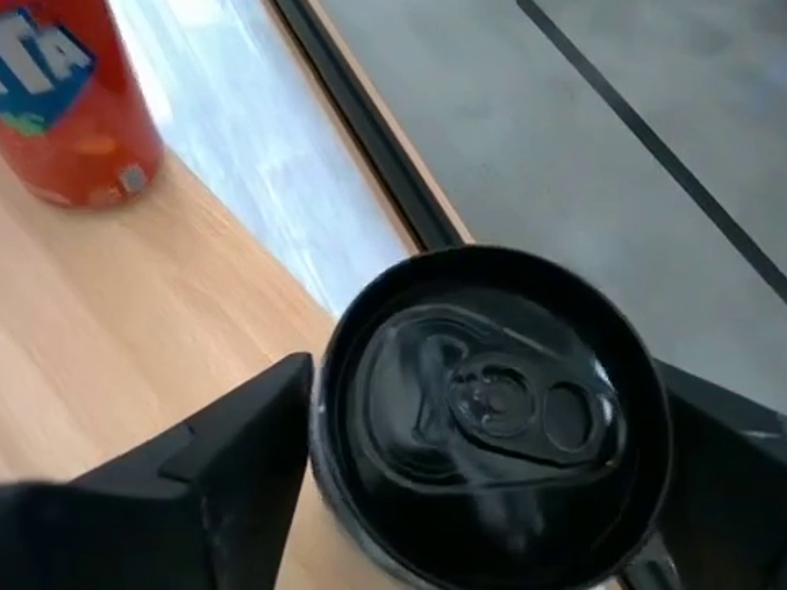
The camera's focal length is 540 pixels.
Tap the black can located at x=489, y=418 on its right side, camera view. Does the black can located at x=489, y=418 end up farther or closer, relative to the red can located at x=27, y=58?

Closer.

If the image were mirrored left-to-right, which side would the black can located at x=489, y=418 be on relative to the red can located at x=27, y=58, right or left?

Left.

Rotate this image 180 degrees: would the red can located at x=27, y=58 then appear lower than the black can located at x=489, y=418?

Yes.

Taking the top-left corner as the origin, which would have the minimum y pixel coordinate, the red can located at x=27, y=58 or the black can located at x=489, y=418?

The red can.

Which statement about distance from the camera is false: the red can located at x=27, y=58 is nearer or the black can located at x=489, y=418 is nearer?

The red can is nearer.

